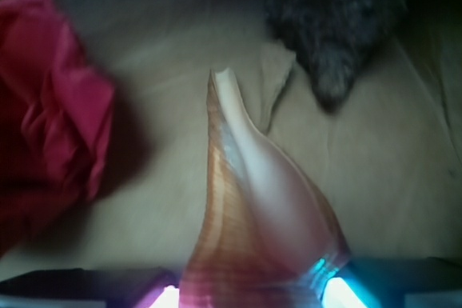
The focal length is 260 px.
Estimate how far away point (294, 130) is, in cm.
7.5
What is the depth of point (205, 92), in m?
0.075
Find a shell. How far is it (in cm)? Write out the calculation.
Location: (270, 247)
Opposite edges: (204, 220), (343, 239)
Apparent size = √((343 − 204)² + (239 − 220)²) = 140 px
True size ≈ 3.8 cm
Distance = focal length × true size ÷ apparent size = 260 × 3.8 ÷ 140 = 7.1 cm
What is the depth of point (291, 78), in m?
0.076
